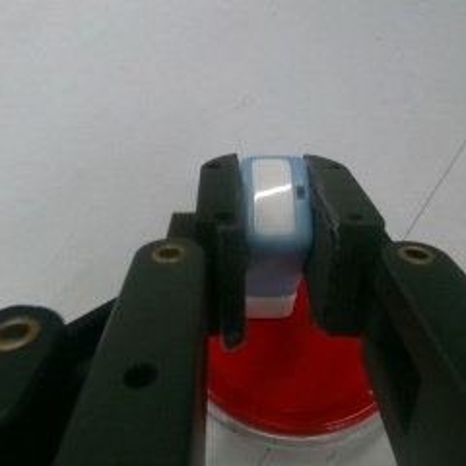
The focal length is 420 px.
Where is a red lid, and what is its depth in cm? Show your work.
Position in the image: (288, 383)
Opposite edges: (255, 319), (323, 434)
Apparent size = √((323 − 255)² + (434 − 319)²) = 134 px
True size ≈ 3.5 cm
Depth = focal length × true size ÷ apparent size = 420 × 3.5 ÷ 134 = 11.0 cm
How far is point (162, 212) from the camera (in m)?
0.157
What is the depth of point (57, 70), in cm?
19.3
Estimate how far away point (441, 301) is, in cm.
6.5
